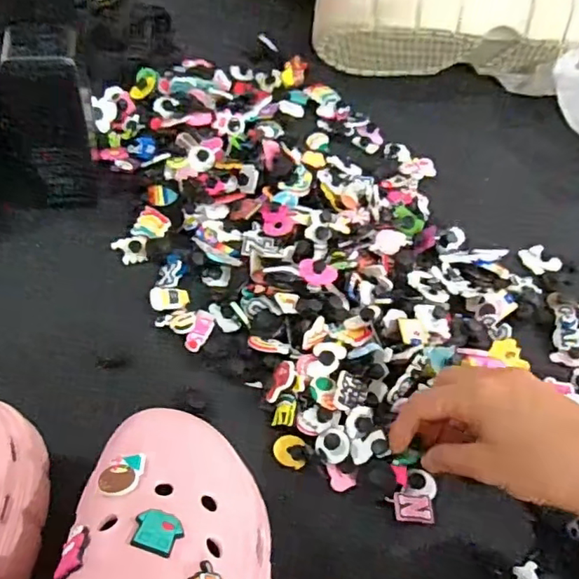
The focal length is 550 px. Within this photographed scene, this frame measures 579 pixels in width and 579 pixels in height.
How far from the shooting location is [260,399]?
0.397 m

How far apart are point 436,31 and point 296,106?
0.140 metres

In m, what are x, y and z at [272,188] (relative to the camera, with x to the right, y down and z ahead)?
(-0.021, -0.083, 0.539)

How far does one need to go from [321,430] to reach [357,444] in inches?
1.04

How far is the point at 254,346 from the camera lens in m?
0.419

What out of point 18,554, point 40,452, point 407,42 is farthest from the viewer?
point 407,42

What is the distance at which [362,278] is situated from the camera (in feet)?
1.532

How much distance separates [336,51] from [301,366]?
0.390 meters

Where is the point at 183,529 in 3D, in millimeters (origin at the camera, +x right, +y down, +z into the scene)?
(-51, 114, 240)

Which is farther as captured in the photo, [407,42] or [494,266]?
[407,42]

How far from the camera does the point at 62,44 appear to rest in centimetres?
46.1

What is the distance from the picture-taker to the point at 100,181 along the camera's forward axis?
0.519m

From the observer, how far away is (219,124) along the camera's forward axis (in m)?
0.579

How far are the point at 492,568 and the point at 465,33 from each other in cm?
49.1

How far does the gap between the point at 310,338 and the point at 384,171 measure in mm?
227

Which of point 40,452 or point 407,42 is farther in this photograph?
point 407,42

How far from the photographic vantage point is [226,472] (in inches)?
11.43

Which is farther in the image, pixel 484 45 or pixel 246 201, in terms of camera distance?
pixel 484 45

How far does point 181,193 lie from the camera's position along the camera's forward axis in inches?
20.78

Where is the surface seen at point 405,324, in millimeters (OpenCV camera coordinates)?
(84, 32, 440)

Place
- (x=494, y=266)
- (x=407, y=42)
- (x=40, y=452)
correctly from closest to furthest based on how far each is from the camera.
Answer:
(x=40, y=452) → (x=494, y=266) → (x=407, y=42)

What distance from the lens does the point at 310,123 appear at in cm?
61.0

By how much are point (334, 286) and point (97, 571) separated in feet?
0.967
